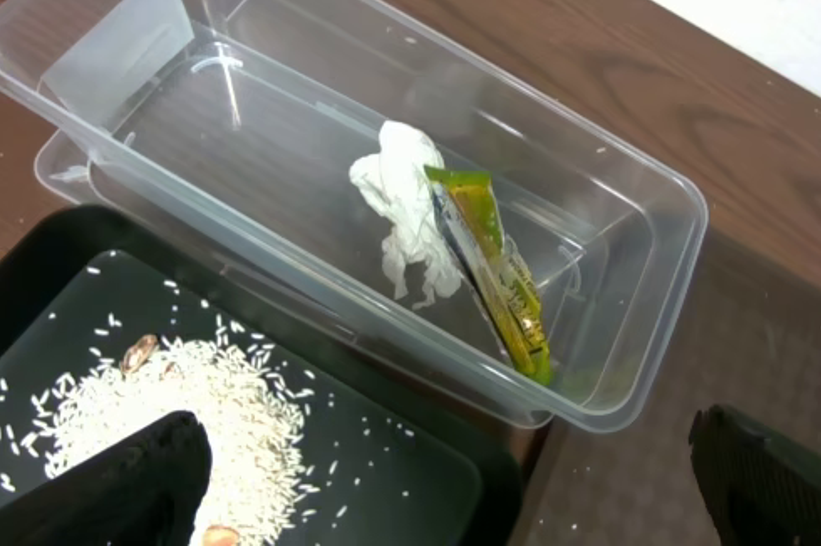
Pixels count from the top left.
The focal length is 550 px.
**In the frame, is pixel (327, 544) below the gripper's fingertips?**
yes

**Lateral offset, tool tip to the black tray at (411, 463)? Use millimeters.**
18 mm left

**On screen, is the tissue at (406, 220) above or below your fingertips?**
above

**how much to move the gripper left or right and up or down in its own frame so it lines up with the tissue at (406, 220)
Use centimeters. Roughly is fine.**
2 cm left, 5 cm down

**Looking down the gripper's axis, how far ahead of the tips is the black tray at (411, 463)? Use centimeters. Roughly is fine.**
14 cm

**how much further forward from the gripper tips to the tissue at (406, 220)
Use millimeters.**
211 mm

